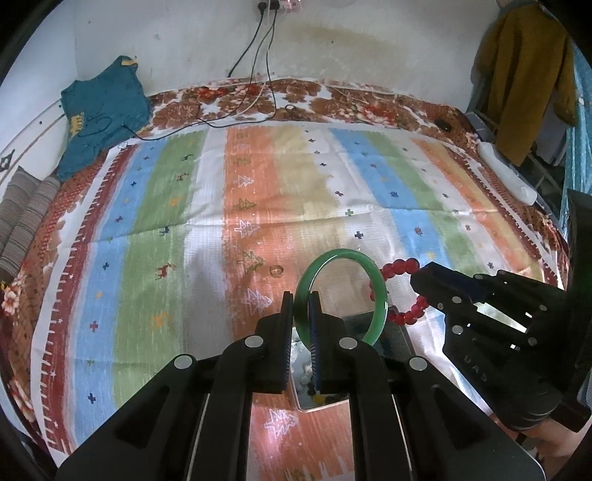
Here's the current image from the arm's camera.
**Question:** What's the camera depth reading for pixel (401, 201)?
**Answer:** 47.6 centimeters

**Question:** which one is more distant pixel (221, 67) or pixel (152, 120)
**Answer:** pixel (221, 67)

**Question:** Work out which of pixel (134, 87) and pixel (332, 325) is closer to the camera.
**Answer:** pixel (332, 325)

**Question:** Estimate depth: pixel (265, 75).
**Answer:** 78.3 centimeters

